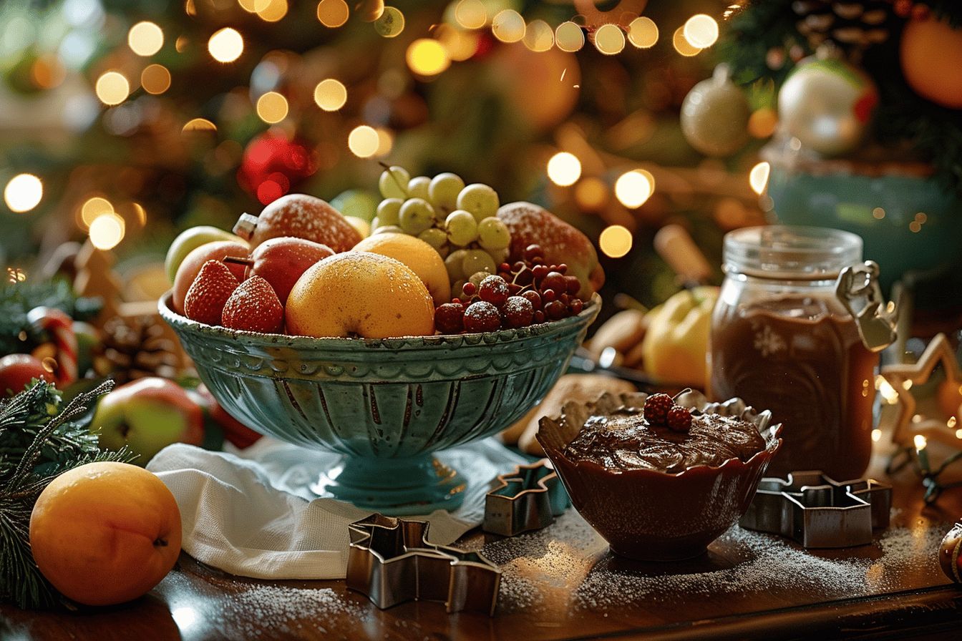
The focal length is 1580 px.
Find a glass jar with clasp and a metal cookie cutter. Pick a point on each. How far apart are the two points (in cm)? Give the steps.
Glass jar with clasp: at (802, 342), depth ≈ 98.0 cm
Metal cookie cutter: at (819, 509), depth ≈ 89.5 cm
Difference in the image plane ≈ 9.4 cm
Depth difference = 98.0 - 89.5 = 8.5 cm
Distance = √(difference in the image plane² + depth difference²) = √(9.4² + 8.5²) = 12.7 cm
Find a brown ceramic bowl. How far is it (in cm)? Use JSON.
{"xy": [652, 492], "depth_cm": 84.9}
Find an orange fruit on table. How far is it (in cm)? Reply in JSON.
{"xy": [105, 534], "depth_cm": 80.7}
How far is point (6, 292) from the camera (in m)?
1.154
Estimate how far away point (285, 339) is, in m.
0.863
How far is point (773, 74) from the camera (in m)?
1.186
